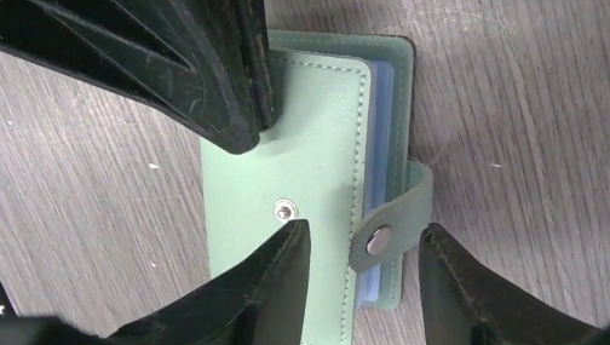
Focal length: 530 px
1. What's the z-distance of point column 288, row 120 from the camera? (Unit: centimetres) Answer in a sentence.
That's 16.4 cm.
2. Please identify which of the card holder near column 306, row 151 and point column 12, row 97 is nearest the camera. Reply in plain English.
The card holder near column 306, row 151, by the look of it.
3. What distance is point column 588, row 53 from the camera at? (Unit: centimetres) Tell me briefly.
About 14.9 cm from the camera.
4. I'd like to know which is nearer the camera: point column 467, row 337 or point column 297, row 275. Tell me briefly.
Point column 467, row 337, I think.
